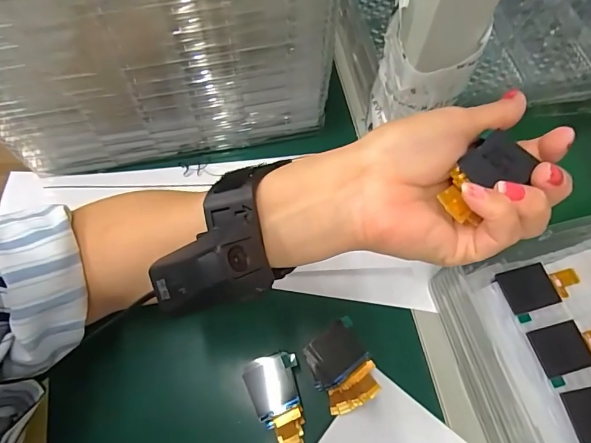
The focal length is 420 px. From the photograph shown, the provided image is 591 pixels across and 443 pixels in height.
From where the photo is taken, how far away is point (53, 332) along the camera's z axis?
25.1 cm

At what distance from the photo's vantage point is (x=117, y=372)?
0.32 m

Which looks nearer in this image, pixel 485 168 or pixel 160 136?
pixel 485 168

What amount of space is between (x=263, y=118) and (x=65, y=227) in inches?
7.00

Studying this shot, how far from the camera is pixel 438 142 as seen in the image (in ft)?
0.65

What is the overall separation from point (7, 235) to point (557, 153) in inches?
11.77

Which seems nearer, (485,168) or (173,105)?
(485,168)

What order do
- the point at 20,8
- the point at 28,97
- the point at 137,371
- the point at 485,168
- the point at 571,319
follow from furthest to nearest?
the point at 137,371 > the point at 28,97 > the point at 571,319 > the point at 20,8 > the point at 485,168

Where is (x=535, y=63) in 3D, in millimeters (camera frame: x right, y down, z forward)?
(239, -157, 417)

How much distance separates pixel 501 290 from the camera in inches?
10.68

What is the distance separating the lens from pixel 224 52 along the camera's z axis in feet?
0.95

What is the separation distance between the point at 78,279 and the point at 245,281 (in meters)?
0.13

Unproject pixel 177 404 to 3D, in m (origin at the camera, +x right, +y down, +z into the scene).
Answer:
(-0.093, 0.145, 0.331)

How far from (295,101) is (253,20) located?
0.09 m

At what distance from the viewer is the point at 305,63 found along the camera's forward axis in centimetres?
31.6

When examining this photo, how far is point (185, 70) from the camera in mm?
297

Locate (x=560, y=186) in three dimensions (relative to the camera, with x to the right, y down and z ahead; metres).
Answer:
(0.126, -0.017, 0.200)

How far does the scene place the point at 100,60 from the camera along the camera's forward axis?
0.28 metres

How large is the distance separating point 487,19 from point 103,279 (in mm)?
277

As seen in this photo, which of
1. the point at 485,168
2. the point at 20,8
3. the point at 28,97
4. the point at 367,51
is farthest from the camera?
the point at 367,51

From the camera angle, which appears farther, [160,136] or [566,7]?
[566,7]

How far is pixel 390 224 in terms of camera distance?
0.623ft

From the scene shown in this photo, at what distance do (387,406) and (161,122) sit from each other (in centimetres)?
28.3
